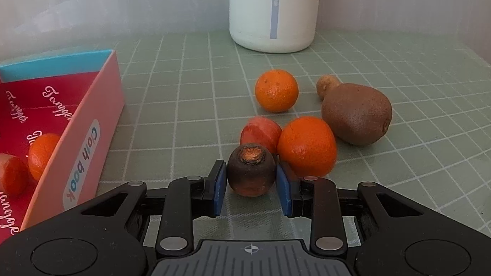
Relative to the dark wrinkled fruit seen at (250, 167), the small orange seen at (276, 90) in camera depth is farther.
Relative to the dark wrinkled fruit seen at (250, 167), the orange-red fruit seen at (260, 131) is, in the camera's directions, 0.6cm right, 1.5cm up and 3.9cm forward.
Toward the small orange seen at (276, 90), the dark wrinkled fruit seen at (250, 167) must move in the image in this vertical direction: up.
